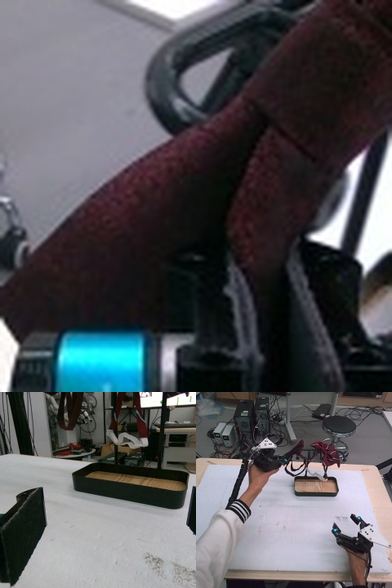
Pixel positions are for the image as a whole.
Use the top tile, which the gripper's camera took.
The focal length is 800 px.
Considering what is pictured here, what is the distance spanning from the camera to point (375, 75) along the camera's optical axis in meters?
0.09

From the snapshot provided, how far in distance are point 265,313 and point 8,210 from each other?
127.9 cm

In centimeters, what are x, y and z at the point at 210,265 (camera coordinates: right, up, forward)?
(0.2, -0.9, 10.1)

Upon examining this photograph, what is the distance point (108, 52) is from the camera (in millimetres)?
1980

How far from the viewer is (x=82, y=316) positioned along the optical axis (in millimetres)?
116

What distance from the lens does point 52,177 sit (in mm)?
1552

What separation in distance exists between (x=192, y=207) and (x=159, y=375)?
0.03 metres

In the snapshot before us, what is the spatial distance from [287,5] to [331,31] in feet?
0.35

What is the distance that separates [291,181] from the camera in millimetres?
96

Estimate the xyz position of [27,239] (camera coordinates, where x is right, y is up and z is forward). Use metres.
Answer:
(-0.297, -0.079, 1.397)

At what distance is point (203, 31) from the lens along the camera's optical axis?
0.18 meters

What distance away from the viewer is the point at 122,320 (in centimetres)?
11.3

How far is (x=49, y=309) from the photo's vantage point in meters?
0.12

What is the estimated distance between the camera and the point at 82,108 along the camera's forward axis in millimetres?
1765

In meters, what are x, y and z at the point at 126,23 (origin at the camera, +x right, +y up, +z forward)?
(-0.182, 0.441, 2.108)

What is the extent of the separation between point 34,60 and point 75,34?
16.2cm

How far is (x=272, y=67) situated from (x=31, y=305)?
5.3 centimetres
